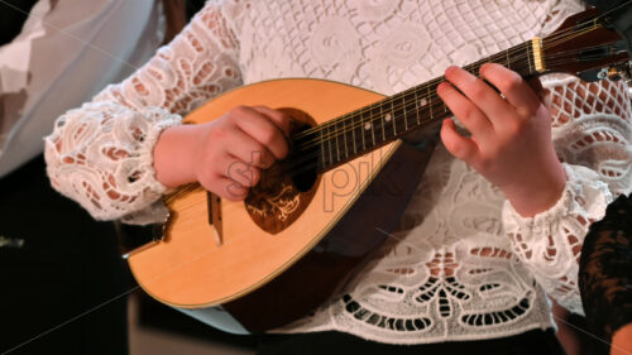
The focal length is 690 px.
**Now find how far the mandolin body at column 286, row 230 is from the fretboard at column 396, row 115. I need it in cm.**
about 15.9 cm

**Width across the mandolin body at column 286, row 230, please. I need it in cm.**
about 22.5 cm

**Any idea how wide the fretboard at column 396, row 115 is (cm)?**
about 3.6 cm

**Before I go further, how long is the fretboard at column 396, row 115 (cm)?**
about 22.3 cm

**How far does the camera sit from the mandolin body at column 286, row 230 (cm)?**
about 66.4 cm

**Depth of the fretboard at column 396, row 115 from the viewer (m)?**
about 0.595 m

